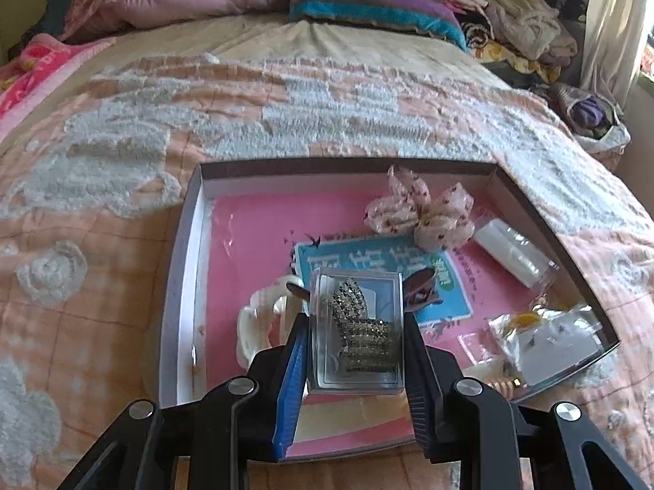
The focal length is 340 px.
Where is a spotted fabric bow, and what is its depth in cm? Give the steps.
Location: (439, 224)
Edge pixels: (377, 199), (474, 225)
Size in the image = √((474 - 377)² + (225 - 199)²) = 100 px
True size ≈ 7.8 cm
Depth = focal length × true size / size in the image = 340 × 7.8 / 100 = 26.5 cm
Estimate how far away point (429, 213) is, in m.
0.273
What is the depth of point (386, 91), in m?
0.516
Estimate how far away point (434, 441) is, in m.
0.064
